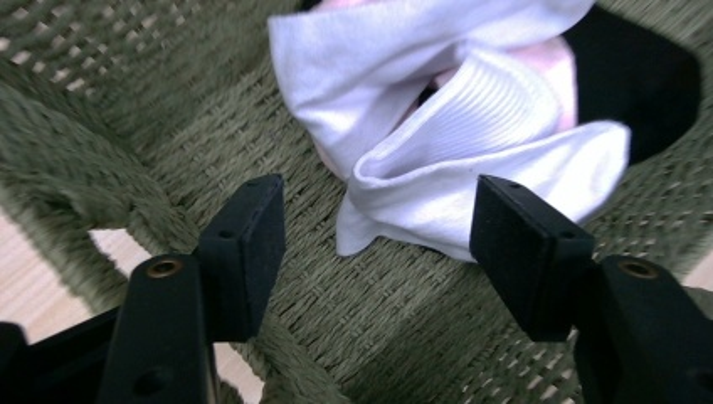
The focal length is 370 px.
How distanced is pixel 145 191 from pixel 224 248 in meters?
0.127

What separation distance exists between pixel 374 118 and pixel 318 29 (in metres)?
0.049

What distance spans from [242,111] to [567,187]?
17.7cm

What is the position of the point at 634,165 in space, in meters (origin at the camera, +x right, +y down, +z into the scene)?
(0.171, -0.022, 0.223)

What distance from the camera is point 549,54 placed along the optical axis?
188 mm

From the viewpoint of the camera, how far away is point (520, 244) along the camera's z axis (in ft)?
0.277

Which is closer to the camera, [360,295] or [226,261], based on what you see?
[226,261]

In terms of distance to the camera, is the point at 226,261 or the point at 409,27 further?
the point at 409,27

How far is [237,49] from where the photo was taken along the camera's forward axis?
0.690 ft

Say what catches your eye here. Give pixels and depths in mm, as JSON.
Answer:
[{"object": "white cloth", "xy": [470, 169], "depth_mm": 163}]

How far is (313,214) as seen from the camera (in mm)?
209

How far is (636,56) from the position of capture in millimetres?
216

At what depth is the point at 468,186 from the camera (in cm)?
16.8

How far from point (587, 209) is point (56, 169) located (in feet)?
0.727

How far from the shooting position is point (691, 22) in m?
0.230

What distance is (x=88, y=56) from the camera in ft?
0.569

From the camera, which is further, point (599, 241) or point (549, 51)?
point (599, 241)

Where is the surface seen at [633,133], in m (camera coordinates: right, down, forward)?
(0.167, -0.041, 0.219)
